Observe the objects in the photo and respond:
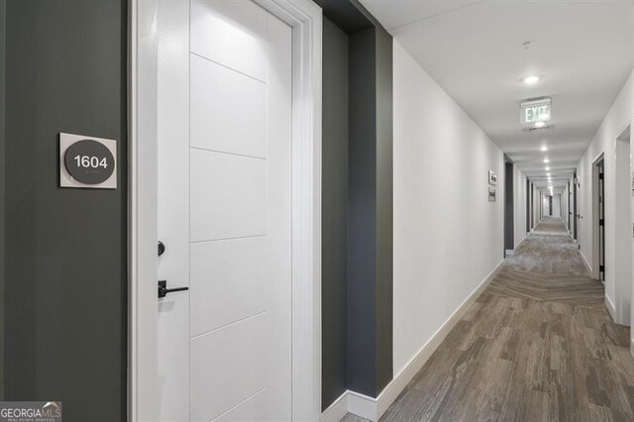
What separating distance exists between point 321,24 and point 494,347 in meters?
3.27

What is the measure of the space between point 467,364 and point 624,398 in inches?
41.2

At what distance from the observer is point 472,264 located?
4906mm

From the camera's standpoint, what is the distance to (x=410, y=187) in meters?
2.85

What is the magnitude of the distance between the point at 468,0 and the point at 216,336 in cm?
234

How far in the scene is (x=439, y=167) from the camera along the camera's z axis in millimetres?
3576

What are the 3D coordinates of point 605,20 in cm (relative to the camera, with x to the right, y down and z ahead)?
(193, -127, 230)

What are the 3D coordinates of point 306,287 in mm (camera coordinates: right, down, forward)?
(-59, 436, 1956)

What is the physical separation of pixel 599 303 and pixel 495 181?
9.29ft

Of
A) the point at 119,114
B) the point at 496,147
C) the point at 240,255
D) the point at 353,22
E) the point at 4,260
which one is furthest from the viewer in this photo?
the point at 496,147

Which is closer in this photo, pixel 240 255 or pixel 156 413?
pixel 156 413

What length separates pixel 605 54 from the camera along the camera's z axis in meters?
2.84

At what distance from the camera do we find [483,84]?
11.8ft

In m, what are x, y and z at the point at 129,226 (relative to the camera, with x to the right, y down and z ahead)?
(-0.59, 0.05, 1.08)

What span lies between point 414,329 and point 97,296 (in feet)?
8.29

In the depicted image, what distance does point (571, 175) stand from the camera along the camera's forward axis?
13.8 m

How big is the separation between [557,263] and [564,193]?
19.3 metres

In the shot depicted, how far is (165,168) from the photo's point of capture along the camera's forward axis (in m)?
1.36

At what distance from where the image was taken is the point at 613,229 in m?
4.21

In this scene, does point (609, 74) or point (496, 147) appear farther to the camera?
point (496, 147)

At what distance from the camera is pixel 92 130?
1.01 meters

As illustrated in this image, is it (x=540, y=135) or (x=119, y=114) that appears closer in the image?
(x=119, y=114)

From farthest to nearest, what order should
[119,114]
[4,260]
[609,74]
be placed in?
[609,74], [119,114], [4,260]
